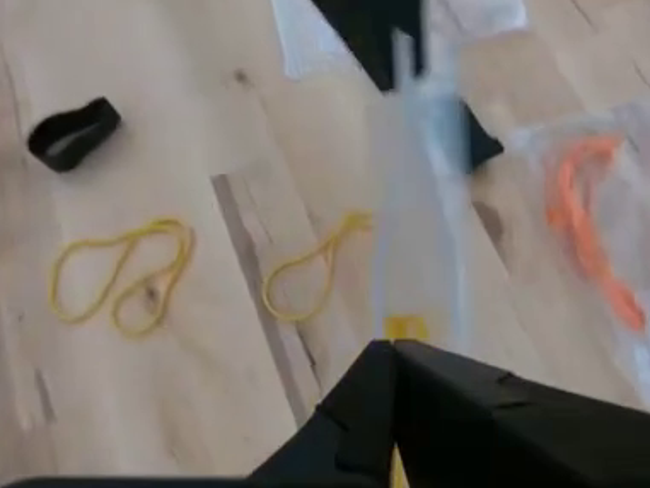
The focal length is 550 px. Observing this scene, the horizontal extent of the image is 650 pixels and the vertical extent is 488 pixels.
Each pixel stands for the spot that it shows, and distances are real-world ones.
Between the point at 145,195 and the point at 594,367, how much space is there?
0.261 m

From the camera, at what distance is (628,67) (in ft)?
1.083

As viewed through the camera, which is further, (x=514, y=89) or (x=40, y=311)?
(x=514, y=89)

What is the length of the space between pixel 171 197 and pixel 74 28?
0.480 feet

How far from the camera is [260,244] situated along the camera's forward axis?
0.309 metres

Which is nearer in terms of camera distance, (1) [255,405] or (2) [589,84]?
(1) [255,405]

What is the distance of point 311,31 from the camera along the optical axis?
356 mm

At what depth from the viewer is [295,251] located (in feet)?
1.003

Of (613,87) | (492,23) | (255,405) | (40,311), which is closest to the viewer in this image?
(255,405)

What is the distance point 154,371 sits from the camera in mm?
289

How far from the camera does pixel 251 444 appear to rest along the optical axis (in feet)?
0.892

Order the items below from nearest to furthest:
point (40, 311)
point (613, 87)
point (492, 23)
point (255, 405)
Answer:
point (255, 405) → point (40, 311) → point (613, 87) → point (492, 23)

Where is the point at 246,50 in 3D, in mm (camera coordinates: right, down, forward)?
(-49, -122, 355)

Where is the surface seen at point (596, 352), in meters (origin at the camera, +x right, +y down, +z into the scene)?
(0.137, 0.055, 0.274)

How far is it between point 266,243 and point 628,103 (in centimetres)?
22.6

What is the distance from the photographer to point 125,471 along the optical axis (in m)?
0.272

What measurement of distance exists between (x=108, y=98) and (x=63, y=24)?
0.230 feet

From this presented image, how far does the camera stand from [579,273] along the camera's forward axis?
288 mm

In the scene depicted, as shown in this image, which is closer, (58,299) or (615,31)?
(58,299)

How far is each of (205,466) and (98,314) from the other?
0.101 metres

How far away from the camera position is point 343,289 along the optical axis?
0.972ft

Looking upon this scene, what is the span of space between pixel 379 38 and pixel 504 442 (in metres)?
0.089

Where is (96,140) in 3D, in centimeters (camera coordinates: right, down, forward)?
(-13.6, -6.1, 33.4)
